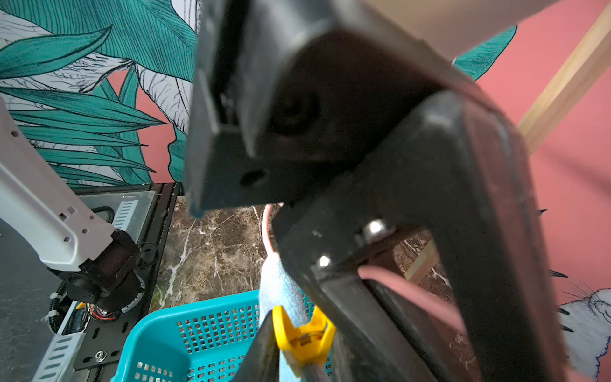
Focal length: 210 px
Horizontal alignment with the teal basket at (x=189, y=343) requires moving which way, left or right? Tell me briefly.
Left, I think.

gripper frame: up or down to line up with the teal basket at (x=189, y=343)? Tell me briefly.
You'd move down.

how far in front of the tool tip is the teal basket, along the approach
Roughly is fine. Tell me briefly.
Still 5 in.

